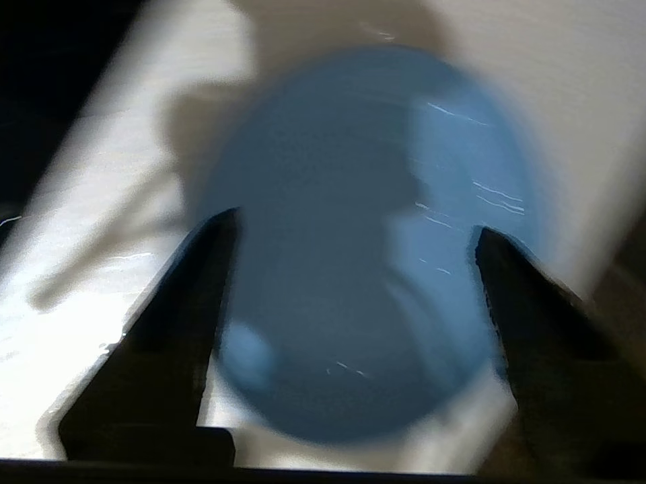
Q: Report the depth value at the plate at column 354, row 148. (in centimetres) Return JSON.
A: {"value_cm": 23.5}
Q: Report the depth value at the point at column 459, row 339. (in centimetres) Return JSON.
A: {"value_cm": 26.7}
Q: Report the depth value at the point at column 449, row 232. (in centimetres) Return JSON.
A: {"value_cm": 26.2}
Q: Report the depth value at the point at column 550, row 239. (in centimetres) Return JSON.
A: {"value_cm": 29.0}
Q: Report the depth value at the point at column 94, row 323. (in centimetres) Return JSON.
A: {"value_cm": 20.6}
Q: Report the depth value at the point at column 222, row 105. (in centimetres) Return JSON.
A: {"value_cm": 20.9}
